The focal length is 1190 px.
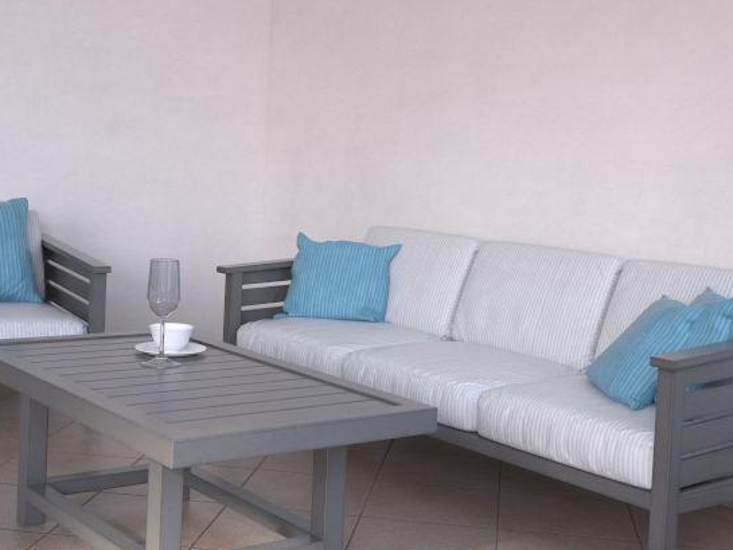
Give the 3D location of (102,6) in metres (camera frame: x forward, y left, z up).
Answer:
(5.26, 1.18, 1.21)

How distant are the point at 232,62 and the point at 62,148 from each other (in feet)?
3.17

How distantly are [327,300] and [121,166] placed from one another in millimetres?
1397

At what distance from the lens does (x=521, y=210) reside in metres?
4.50

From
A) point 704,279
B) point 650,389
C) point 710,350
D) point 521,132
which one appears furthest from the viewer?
point 521,132

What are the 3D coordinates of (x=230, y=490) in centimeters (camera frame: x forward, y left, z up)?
(334, 38, -60)

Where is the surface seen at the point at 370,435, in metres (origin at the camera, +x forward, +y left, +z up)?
(2.73, -0.01, -0.36)

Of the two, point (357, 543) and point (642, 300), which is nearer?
point (357, 543)

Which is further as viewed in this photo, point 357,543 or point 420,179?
point 420,179

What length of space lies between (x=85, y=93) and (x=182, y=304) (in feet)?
3.64

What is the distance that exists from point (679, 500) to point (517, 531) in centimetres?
59

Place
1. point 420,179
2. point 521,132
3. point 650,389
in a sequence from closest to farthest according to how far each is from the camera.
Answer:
1. point 650,389
2. point 521,132
3. point 420,179

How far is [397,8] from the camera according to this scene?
198 inches

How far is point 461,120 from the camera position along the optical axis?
4.74 metres

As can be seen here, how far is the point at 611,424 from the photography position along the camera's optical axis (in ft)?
10.4

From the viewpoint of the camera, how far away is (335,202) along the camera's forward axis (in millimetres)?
5422

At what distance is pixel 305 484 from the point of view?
12.6 feet

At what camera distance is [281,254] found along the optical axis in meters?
5.78

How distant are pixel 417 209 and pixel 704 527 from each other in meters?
1.87

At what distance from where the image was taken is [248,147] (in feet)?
19.0

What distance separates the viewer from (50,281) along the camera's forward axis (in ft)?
17.2

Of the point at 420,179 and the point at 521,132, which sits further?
the point at 420,179

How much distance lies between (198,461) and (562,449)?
1.19m
